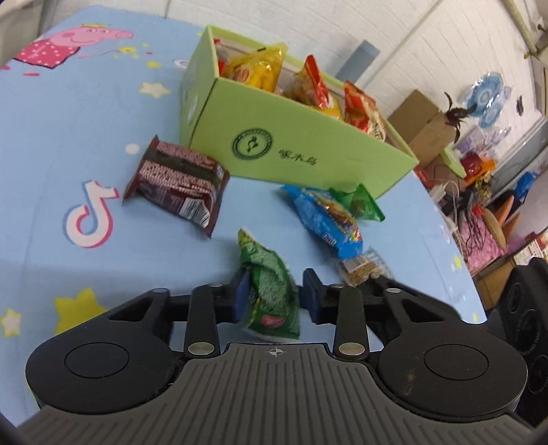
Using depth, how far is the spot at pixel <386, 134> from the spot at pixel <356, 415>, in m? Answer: They're about 0.374 m apart.
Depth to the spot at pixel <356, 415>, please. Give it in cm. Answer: It's 3.9 cm away.
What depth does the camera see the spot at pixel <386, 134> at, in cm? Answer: That's 34.5 cm.
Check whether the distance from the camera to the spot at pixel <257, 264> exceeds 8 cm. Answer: Yes.
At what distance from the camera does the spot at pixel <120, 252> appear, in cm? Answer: About 14.1 cm from the camera.
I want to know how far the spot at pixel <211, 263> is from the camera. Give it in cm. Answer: Somewhere near 17.4 cm.
